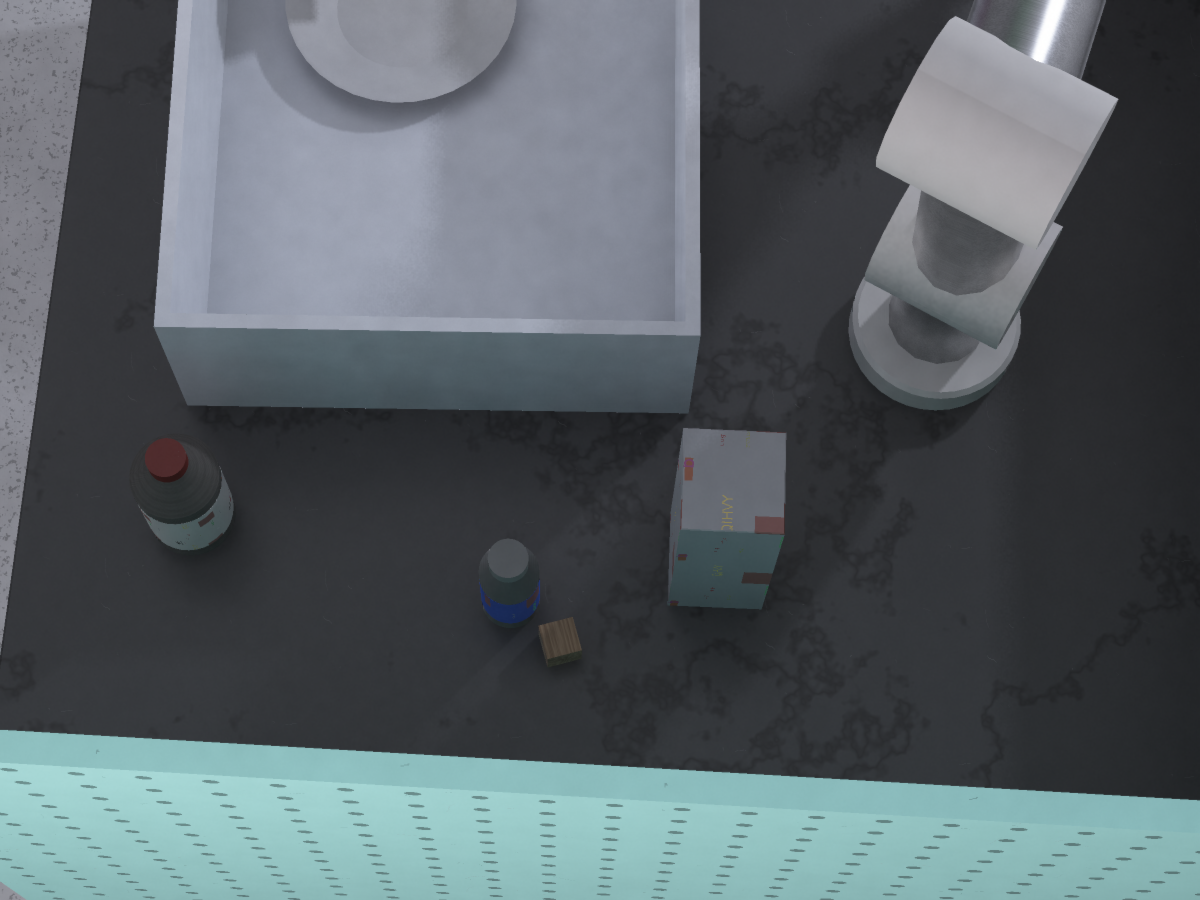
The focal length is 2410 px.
Calculate the distance from the box at column 726, row 517 to pixel column 321, row 59. Use feet. A rough figure will do. Tell me briefly.
Around 2 ft, point to point.
Calculate the distance from the bottle at column 509, row 584 to pixel column 1140, row 386. Use feet. A rough figure will do. Tell me briefly.
Around 2 ft, point to point.
Calculate the distance from the block at column 560, row 642 to pixel column 1067, row 109. Use feet. A rough figure will do. Tell me briefly.
Around 2 ft, point to point.
Calculate the distance from pixel column 648, row 63 to pixel column 905, row 311. Use feet. A rough figure will do. Tell me briefly.
Around 1 ft, point to point.
what depth is pixel column 486, row 398 at
Use feet. A rough figure will do. Answer in a sentence.
Its depth is about 6 ft.
